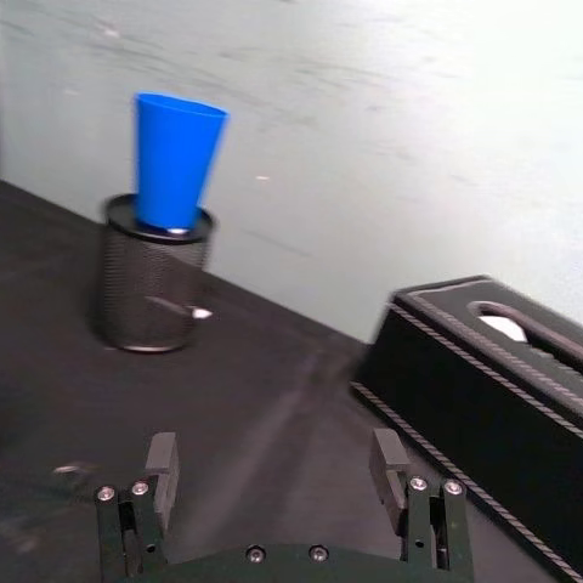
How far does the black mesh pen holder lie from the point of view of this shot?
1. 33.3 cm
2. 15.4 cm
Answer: 1. 33.3 cm
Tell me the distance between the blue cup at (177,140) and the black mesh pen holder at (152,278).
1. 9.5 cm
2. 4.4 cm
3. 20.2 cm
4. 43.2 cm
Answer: 1. 9.5 cm
